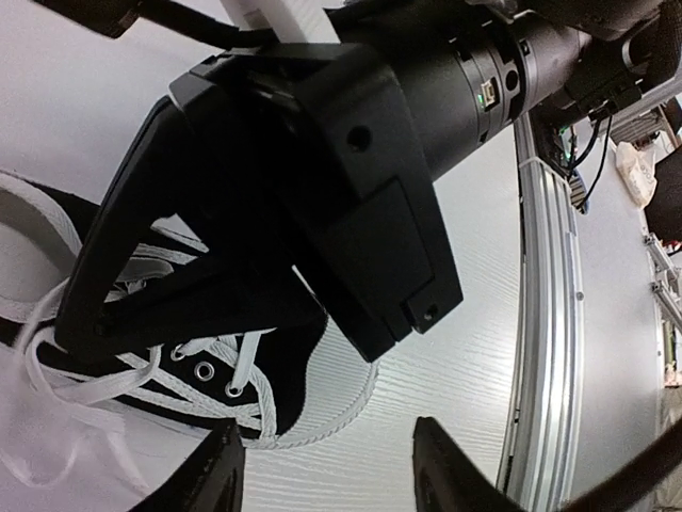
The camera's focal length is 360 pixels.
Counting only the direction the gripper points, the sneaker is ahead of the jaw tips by 6.0 cm.
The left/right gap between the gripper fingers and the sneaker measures 1.7 cm to the left.
